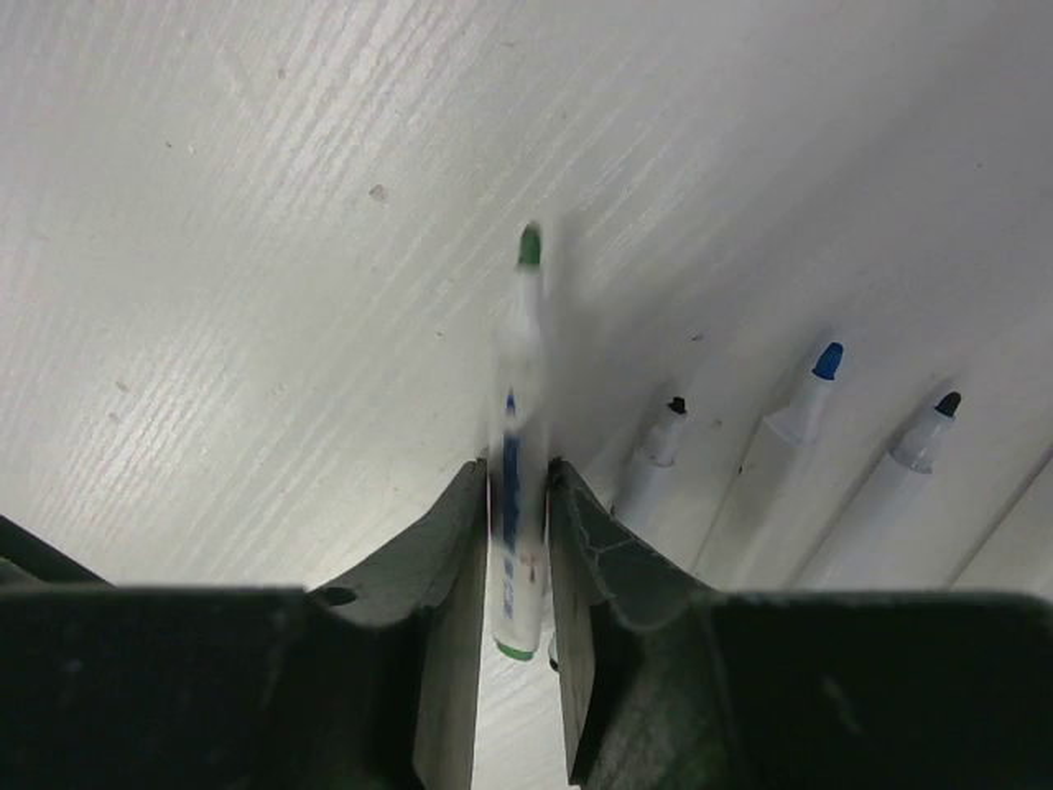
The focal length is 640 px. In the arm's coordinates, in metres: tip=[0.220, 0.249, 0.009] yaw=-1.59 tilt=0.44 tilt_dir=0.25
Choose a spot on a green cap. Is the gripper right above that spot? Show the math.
Green cap: pixel (532, 234)
Where the gripper would land: (518, 469)
Gap right in the image ≈ 0.003 m
Gap up in the image ≈ 0.055 m
Image right, in the arm's axes = (cos(yaw), sin(yaw)) = (cos(-1.59), sin(-1.59)) = (-0.019, -1.000)
Image up, in the arm's axes = (-sin(yaw), cos(yaw)) = (1.000, -0.019)
Move = gap right × image right + gap up × image up = 0.003 × (-0.019, -1.000) + 0.055 × (1.000, -0.019) = (0.055, -0.004) m
New position = tip + move = (0.220, 0.249) + (0.055, -0.004) = (0.275, 0.245) m
Length of the move = √(0.055² + (-0.004)²) = 0.055 m
Lined up (within 0.02 m)? 0.055 ≥ 0.02, so no
